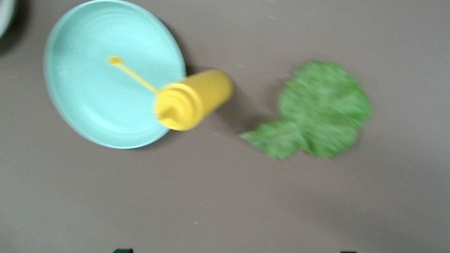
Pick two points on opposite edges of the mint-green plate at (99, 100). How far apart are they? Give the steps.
Physical size ~ 19.9 cm
Opposite edges: (90, 140), (133, 4)
Size in pixels = sqrt((133 - 90)**2 + (140 - 4)**2) = 143 px
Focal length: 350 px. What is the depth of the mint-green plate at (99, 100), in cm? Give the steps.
Distance = focal length * physical size / size in pixels = 350 * 19.9 / 143 = 48.7 cm
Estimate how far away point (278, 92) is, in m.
0.462
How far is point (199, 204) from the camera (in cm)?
52.4
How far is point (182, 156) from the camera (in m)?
0.508
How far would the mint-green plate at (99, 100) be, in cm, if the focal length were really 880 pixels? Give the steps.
Distance = focal length * physical size / size in pixels = 880 * 19.9 / 143 = 122.5 cm
